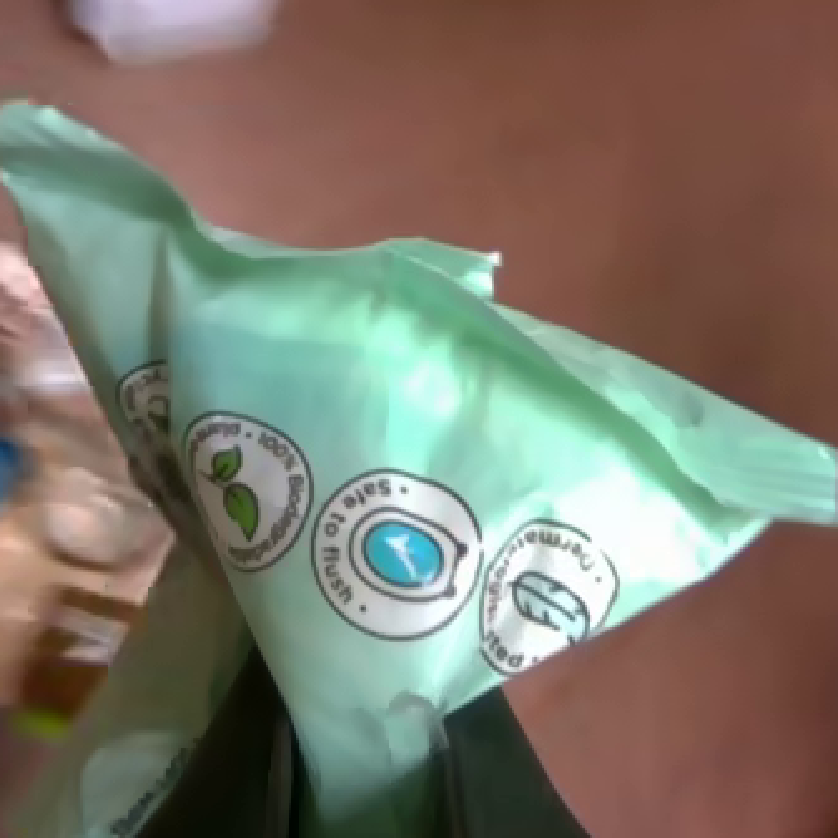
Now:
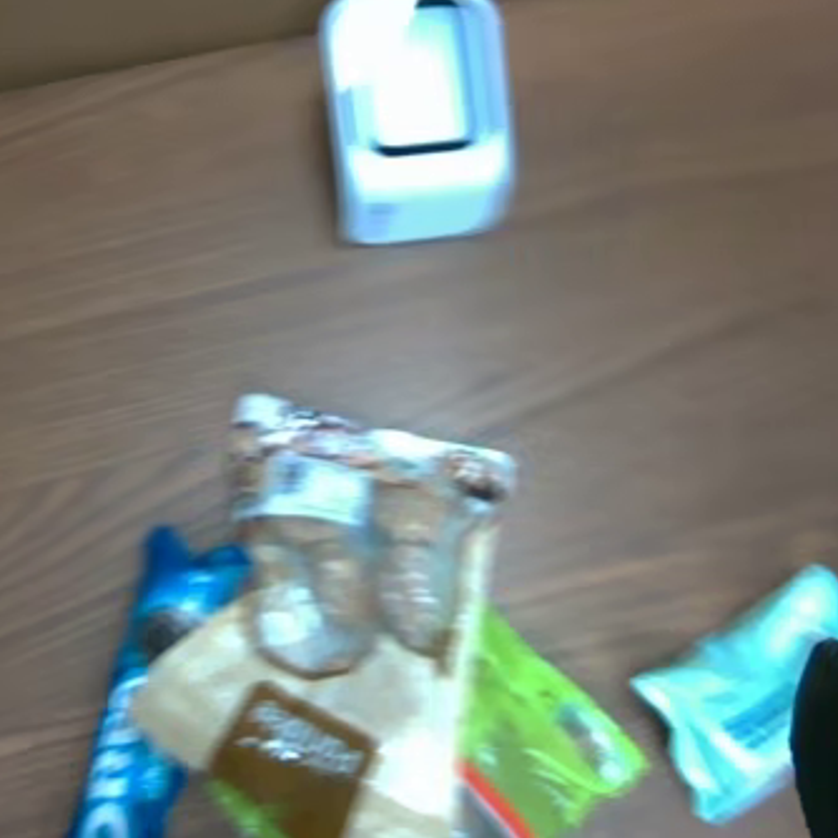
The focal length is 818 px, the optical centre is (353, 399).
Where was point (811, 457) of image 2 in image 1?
[597, 266]
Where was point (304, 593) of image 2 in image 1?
[94, 480]
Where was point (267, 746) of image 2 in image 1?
[69, 654]
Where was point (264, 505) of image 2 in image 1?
[26, 379]
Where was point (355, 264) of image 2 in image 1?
[96, 71]
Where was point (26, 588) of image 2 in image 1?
out of view
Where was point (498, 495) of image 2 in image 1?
hidden
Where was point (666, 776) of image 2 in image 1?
hidden
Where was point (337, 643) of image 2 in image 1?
[140, 526]
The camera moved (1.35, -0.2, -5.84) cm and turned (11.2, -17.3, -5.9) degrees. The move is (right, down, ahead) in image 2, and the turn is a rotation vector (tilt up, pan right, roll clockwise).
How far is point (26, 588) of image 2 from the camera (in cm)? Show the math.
Match in image 1: out of view, so can't triangulate
Estimated depth ≈ 43.7 cm
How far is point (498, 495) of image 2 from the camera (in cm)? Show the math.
Match in image 1: hidden, so can't triangulate
Estimated depth ≈ 45.3 cm
